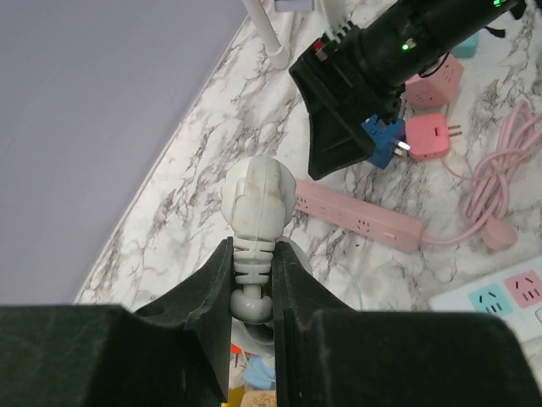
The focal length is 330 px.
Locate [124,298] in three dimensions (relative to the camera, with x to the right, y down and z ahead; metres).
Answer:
(-0.275, 0.167, 0.608)

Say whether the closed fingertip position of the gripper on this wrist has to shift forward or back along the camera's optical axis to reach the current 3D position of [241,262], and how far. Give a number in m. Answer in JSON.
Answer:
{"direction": "back", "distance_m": 0.026}

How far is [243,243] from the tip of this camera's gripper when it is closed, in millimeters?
26

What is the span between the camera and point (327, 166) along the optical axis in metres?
0.328

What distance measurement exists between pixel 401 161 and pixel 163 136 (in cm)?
46.3

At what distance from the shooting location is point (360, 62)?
0.893 ft

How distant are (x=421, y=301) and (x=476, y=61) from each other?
370 millimetres

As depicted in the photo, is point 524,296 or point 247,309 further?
point 524,296

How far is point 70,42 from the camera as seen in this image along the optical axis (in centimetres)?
47.3

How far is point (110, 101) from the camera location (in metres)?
0.557

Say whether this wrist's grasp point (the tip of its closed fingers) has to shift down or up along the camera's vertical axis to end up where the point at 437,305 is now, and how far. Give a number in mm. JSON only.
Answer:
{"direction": "down", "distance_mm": 100}

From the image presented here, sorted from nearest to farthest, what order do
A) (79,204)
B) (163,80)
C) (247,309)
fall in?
(247,309) → (79,204) → (163,80)

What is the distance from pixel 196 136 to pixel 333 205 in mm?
335

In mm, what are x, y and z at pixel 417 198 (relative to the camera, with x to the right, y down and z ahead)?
(207, -12, 473)

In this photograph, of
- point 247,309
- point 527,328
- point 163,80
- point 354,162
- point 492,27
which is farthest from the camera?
point 163,80

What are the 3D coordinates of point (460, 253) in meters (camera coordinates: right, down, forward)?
(0.246, 0.061, 0.433)

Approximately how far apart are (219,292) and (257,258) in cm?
3.4

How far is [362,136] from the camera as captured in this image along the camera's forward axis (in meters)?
0.284

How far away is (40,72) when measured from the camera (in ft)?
1.497

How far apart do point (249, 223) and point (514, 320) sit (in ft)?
1.279

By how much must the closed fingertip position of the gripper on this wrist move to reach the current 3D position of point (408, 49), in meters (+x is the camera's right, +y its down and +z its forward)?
(0.110, -0.140, 0.104)

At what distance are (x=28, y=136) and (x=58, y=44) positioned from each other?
137 millimetres

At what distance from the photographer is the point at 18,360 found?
3.1 cm

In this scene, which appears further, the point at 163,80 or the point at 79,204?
the point at 163,80

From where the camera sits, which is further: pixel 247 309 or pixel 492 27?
pixel 492 27

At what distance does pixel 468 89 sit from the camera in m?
0.492

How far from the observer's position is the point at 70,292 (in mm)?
649
